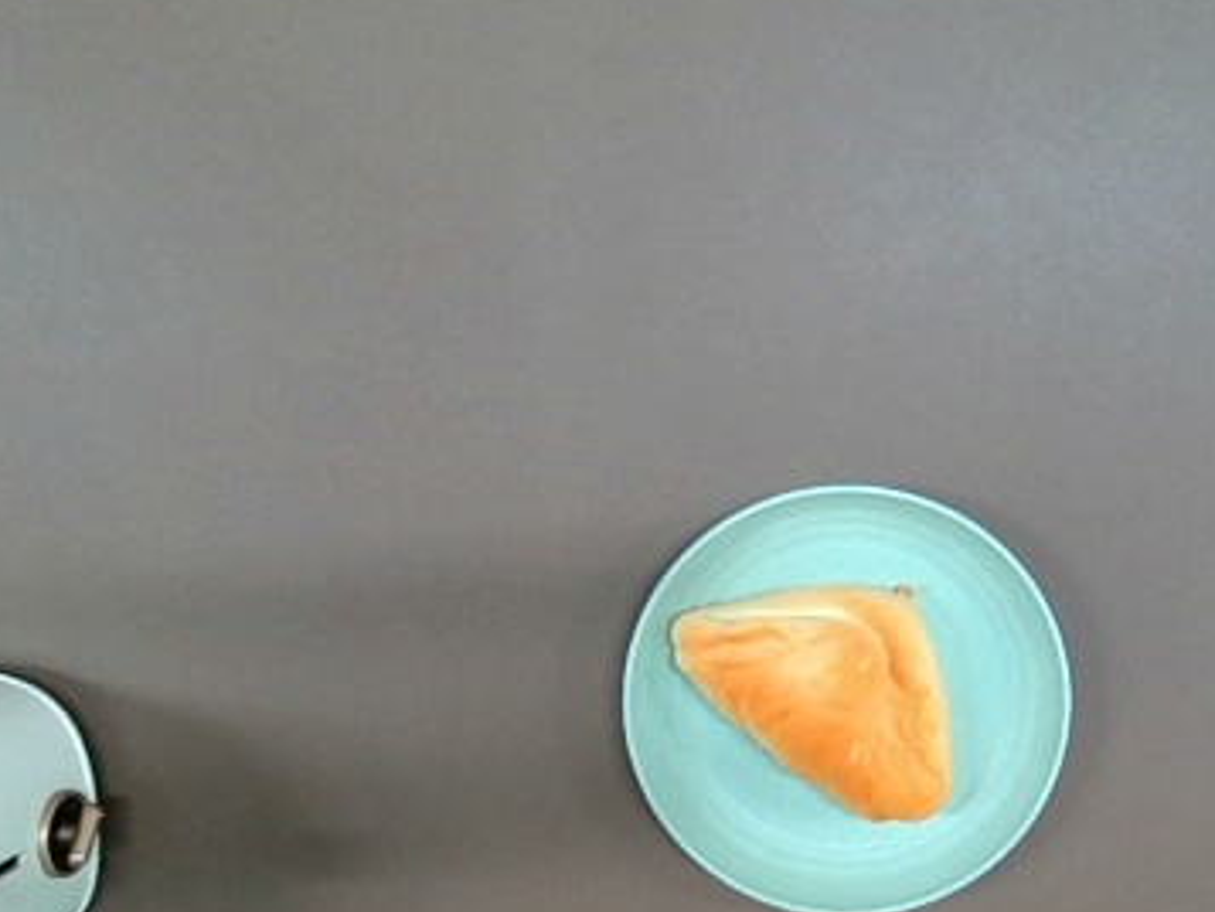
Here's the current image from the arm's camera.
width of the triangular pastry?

Approx. 10.2 centimeters.

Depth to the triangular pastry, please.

Approx. 56.3 centimeters.

